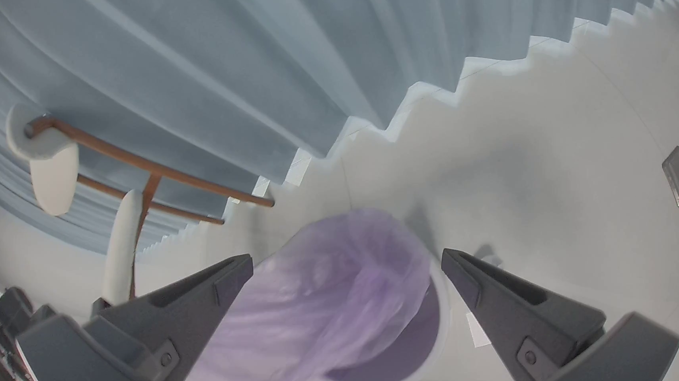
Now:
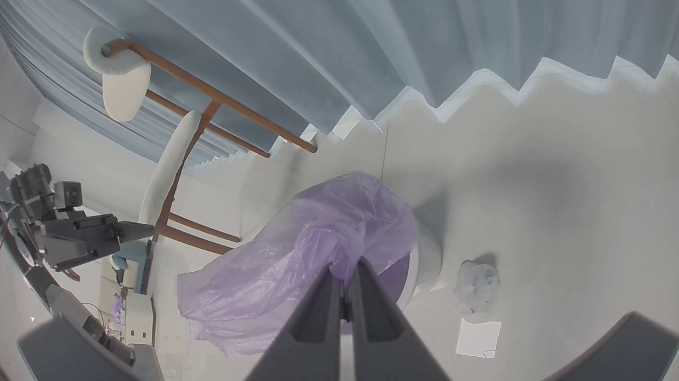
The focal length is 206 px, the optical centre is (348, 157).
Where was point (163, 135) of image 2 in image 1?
[105, 223]
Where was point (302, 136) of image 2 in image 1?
[254, 192]
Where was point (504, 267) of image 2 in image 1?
[502, 250]
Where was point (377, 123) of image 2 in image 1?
[330, 160]
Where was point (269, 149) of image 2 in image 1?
[221, 214]
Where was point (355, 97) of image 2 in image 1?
[303, 139]
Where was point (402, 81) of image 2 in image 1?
[344, 113]
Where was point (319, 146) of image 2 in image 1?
[276, 199]
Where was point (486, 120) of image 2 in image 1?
[434, 127]
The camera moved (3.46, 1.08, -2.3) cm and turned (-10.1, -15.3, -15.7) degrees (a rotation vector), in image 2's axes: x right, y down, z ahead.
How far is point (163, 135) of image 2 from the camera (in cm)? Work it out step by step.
In image 1: (105, 223)
Lens distortion: too large to triangulate
Estimated depth ≈ 96.2 cm
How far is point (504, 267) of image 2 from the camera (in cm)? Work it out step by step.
In image 1: (502, 250)
Lens distortion: too large to triangulate
Estimated depth ≈ 29.9 cm
